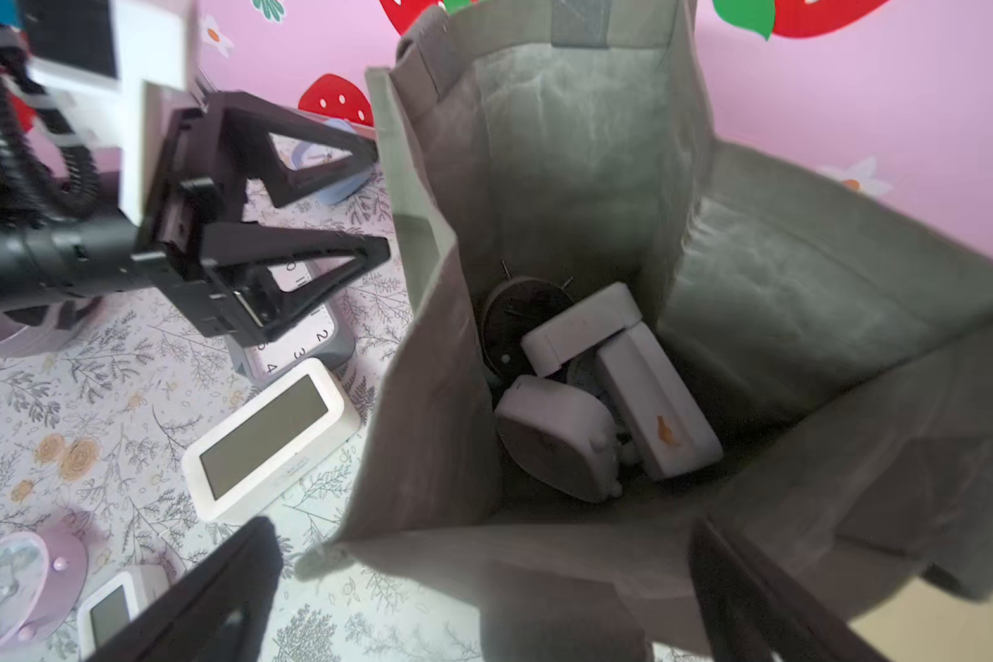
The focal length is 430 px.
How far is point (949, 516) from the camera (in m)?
0.107
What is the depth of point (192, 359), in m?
0.474
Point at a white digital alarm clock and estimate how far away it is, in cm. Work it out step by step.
Position in the image: (299, 418)
Opposite edges: (238, 410), (293, 482)
Size in the image = √((293 - 238)² + (482 - 410)²) = 91 px
True size ≈ 7.9 cm
Depth = focal length × true size / size in the image = 430 × 7.9 / 91 = 37.3 cm
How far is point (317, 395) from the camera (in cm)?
38.6
